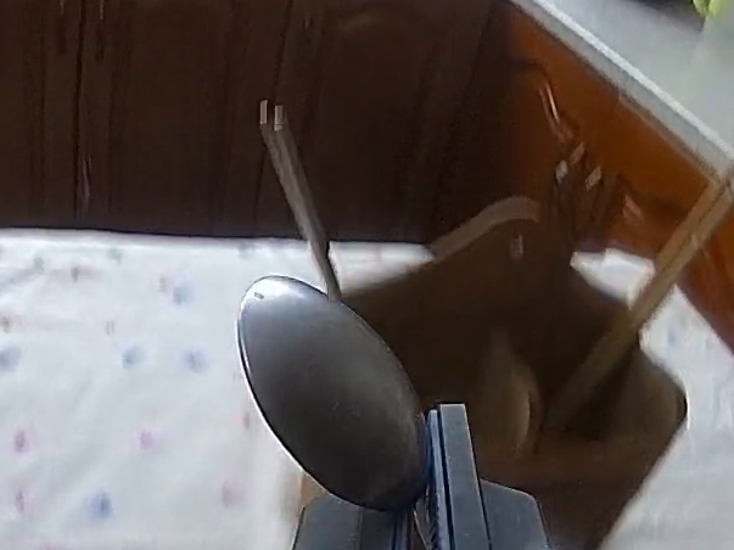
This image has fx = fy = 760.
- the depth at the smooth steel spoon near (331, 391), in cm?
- Around 9.5 cm.
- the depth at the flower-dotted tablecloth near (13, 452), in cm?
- Around 34.6 cm.
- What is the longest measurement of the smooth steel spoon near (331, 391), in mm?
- Around 37 mm.
